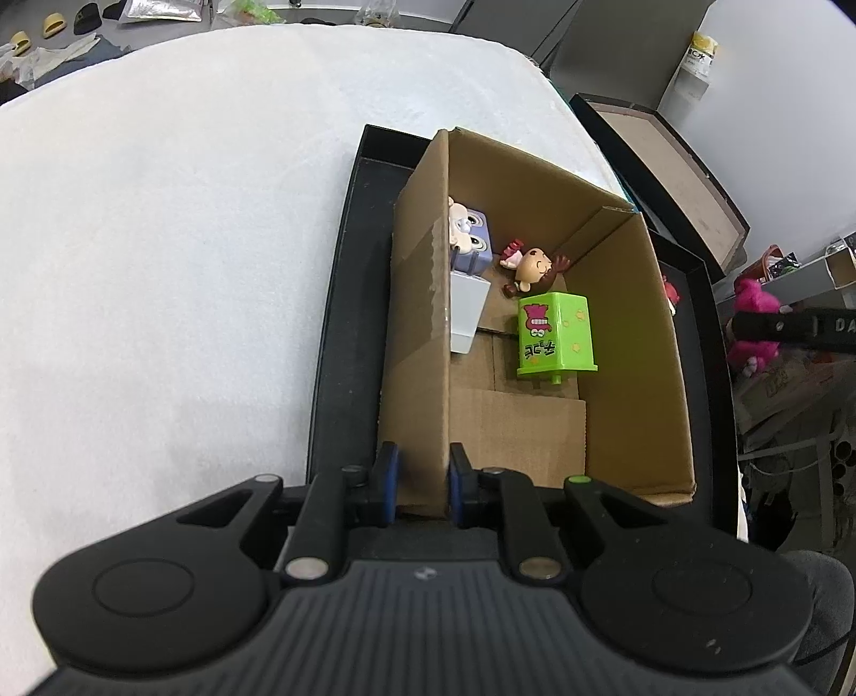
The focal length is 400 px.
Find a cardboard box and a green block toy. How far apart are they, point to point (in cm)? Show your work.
Cardboard box: pixel (616, 424), depth ≈ 24.2 cm
Green block toy: pixel (554, 327), depth ≈ 24.0 cm
Difference across the image ≈ 7.9 cm
Depth difference = 24.2 − 24.0 = 0.2 cm
Straight-line distance = √(difference across the image² + depth difference²) = √(7.9² + 0.2²) = 7.9 cm
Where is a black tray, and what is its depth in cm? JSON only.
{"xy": [343, 431], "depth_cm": 22.5}
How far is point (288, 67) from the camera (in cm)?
30.6
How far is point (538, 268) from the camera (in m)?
0.275
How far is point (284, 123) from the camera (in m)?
0.282
